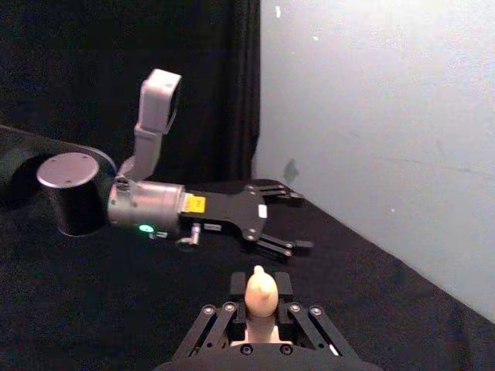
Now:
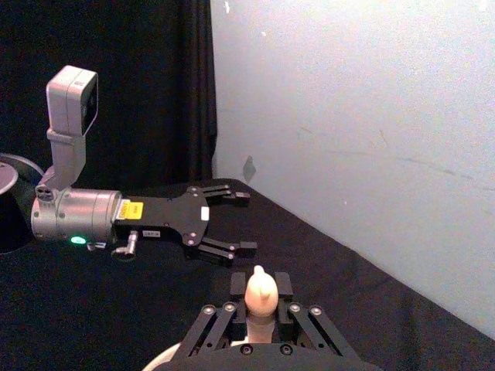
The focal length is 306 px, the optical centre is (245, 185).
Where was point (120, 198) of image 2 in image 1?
[184, 192]
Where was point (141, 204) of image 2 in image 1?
[203, 199]
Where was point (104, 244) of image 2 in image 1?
[165, 234]
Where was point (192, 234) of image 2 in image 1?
[252, 230]
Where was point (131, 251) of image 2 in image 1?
[195, 242]
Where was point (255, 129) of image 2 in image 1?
[300, 132]
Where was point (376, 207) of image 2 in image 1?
[426, 216]
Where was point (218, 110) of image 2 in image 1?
[262, 111]
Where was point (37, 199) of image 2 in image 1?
[115, 189]
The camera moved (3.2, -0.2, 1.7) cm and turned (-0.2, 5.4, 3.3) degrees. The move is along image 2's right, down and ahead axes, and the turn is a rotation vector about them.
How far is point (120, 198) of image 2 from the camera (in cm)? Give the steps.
Same point in image 1: (184, 192)
Lens distortion: small
Without the rotation = (184, 192) rotated by (0.2, -5.4, -3.3) degrees = (154, 196)
Parallax in x = 154 - 120 = 34 px
Pixels from centre = 154 - 245 = -91 px
Depth = (focal length · move right - pixels from centre · move ahead) / parallax = (306 · 3.2 - (-91) · 1.7) / 34 = (979.2 - (-154.7)) / 34 = 1133.9 / 34 = 33.4 cm
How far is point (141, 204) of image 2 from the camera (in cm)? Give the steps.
Same point in image 1: (203, 199)
Lens distortion: small
Without the rotation = (203, 199) rotated by (0.2, -5.4, -3.3) degrees = (174, 201)
Parallax in x = 174 - 141 = 33 px
Pixels from centre = 174 - 245 = -71 px
Depth = (focal length · move right - pixels from centre · move ahead) / parallax = (306 · 3.2 - (-71) · 1.7) / 33 = (979.2 - (-120.7)) / 33 = 1099.9 / 33 = 33.3 cm
